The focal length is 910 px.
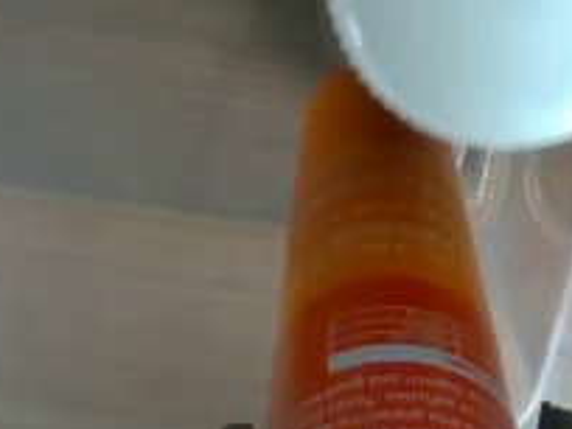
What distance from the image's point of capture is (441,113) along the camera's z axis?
0.079 metres

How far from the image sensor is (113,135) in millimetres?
202

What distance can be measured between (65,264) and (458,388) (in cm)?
14.6

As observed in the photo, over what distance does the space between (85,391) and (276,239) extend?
0.064 meters

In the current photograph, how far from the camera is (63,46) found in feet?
0.641

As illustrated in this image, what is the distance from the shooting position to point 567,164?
194 millimetres

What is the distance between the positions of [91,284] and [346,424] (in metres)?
0.145

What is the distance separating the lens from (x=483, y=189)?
197 mm

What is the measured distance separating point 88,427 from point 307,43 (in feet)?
0.370

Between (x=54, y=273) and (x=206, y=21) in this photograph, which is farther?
(x=54, y=273)

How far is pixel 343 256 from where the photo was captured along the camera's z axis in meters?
0.106

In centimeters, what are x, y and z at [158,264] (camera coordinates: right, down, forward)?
(-2.9, 1.1, 21.4)

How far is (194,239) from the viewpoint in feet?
0.691

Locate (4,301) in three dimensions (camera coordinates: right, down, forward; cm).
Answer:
(-6.6, 2.0, 22.3)

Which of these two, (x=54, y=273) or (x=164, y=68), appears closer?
(x=164, y=68)

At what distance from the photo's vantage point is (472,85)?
0.077 metres

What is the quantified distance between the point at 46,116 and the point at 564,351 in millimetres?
130

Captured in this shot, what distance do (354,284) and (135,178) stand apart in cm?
11.4

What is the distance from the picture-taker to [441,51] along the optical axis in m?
0.076

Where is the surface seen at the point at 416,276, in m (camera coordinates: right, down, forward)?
(0.015, 0.007, 0.101)
